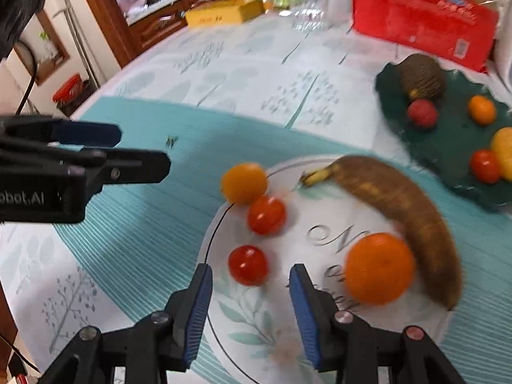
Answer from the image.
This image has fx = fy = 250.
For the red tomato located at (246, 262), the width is 2.6 centimetres.
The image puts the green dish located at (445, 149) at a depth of 18.6 centimetres.
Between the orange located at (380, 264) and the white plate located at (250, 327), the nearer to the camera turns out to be the orange.
